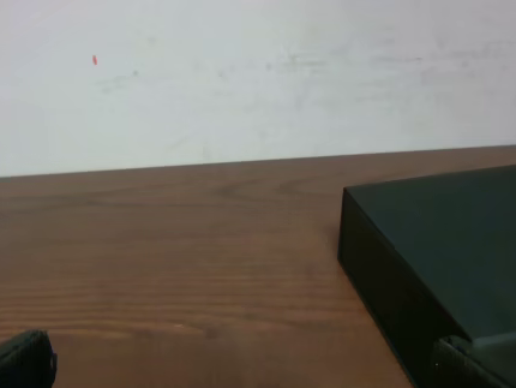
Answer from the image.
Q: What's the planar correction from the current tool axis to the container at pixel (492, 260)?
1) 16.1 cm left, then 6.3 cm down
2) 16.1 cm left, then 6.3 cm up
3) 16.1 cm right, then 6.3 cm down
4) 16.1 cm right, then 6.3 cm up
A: 3
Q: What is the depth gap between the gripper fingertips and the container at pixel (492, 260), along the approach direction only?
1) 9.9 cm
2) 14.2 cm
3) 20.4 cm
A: 2
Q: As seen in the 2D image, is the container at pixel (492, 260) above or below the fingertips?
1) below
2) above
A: 2
